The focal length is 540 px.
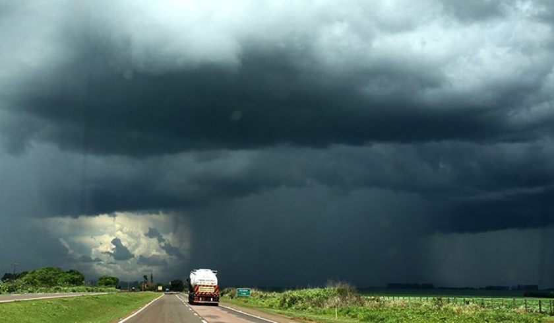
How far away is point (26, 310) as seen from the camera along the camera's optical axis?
41.5 m

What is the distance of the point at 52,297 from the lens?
70312 millimetres

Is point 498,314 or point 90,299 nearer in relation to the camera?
point 498,314

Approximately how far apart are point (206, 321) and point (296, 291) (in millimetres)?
37478

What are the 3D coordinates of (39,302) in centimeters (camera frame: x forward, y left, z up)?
(5062, 2211, -1312)

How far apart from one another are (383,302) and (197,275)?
23511 mm

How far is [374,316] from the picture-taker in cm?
4416

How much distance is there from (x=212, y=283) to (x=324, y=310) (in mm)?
18752

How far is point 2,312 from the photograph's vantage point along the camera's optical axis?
37.3 metres

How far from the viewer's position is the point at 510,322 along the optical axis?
40500mm

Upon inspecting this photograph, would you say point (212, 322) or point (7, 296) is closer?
point (212, 322)

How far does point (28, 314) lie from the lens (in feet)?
129

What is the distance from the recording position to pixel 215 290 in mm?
70188

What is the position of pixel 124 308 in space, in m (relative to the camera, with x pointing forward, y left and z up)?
(64.38, 17.98, -17.31)

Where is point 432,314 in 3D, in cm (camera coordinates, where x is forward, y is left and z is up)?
(4494, -1282, -1263)

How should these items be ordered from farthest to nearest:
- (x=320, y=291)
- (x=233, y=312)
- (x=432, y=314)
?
(x=320, y=291) > (x=233, y=312) > (x=432, y=314)

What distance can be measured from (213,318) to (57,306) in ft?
54.0

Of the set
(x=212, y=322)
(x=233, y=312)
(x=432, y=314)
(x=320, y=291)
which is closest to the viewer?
(x=212, y=322)

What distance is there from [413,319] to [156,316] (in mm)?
20171

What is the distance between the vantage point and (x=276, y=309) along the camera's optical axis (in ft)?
221

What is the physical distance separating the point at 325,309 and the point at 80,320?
83.2 feet

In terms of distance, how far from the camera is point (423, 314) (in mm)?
45781

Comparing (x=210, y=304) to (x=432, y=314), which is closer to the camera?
(x=432, y=314)
